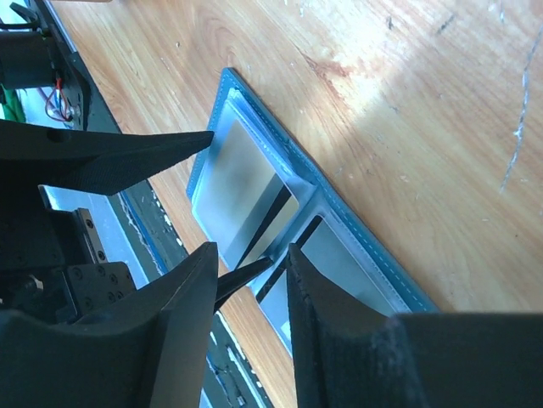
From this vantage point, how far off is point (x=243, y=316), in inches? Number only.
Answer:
10.0
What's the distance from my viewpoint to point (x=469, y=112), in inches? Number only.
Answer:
4.2
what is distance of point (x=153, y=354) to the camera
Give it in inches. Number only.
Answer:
2.6
